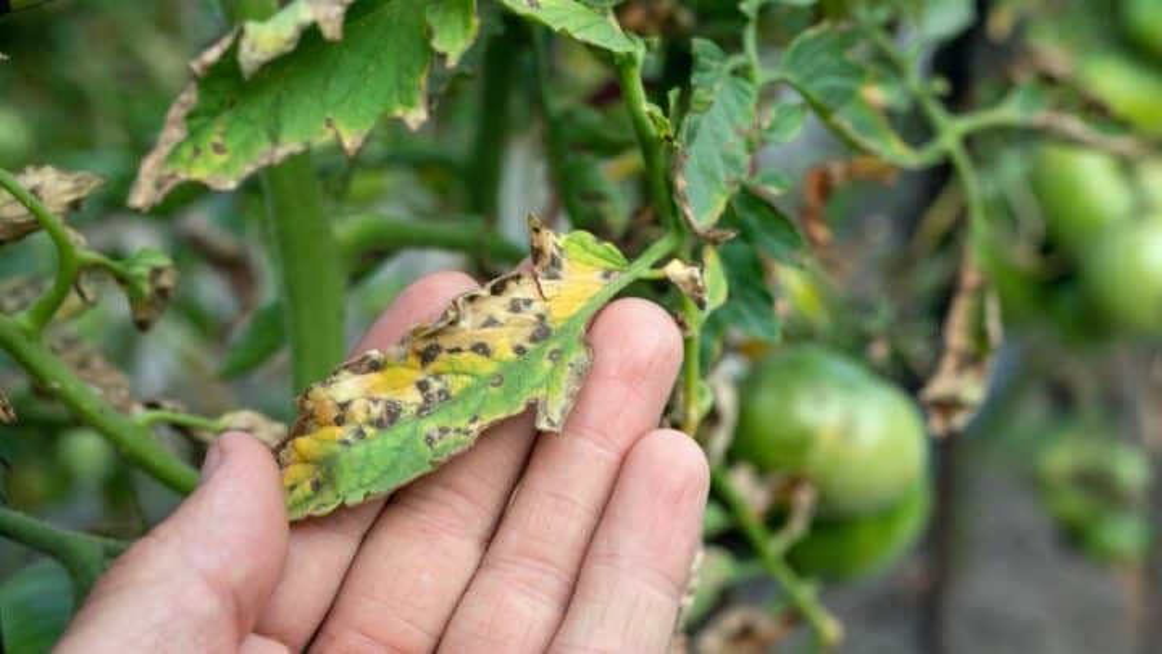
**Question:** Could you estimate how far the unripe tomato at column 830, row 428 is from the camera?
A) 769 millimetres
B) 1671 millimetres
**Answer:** A

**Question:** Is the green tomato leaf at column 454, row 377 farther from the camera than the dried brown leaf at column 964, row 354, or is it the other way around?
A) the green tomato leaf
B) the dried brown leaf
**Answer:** B

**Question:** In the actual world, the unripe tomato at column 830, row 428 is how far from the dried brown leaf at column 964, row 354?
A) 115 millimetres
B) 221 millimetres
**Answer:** A

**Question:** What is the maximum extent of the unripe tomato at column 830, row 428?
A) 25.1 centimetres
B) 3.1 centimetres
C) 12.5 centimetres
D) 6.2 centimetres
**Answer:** D

